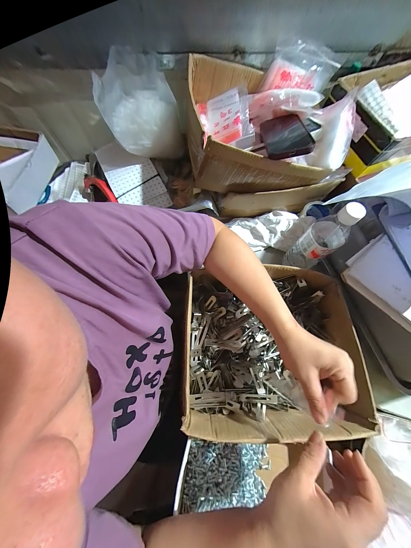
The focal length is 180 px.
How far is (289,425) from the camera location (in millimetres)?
299

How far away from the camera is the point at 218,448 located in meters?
0.343

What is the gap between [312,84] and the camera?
428 mm

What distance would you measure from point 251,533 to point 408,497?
26.7 cm

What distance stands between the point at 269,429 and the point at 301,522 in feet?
0.339

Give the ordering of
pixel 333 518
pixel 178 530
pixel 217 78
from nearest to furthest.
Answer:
pixel 333 518, pixel 178 530, pixel 217 78

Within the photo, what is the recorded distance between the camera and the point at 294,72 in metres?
0.405

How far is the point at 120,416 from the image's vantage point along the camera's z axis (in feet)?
0.814

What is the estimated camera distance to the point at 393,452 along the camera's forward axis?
0.279 meters

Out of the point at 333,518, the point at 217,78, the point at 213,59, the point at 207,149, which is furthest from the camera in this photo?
the point at 217,78

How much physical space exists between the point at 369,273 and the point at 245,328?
0.245 metres

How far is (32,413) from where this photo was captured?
0.168 feet

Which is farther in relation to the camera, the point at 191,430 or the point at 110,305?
the point at 191,430

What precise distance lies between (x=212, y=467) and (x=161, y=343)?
0.839ft

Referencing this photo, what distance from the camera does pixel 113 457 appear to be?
0.733 feet

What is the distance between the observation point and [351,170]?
0.426m

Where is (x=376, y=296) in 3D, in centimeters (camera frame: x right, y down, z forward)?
(29.4, 3.8, 31.3)

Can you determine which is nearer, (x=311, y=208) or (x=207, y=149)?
(x=207, y=149)

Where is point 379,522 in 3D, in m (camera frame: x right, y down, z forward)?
(0.158, 0.225, 0.165)

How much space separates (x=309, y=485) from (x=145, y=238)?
1.081 ft

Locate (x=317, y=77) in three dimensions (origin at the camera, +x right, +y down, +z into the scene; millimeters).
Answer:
(255, -448, 416)
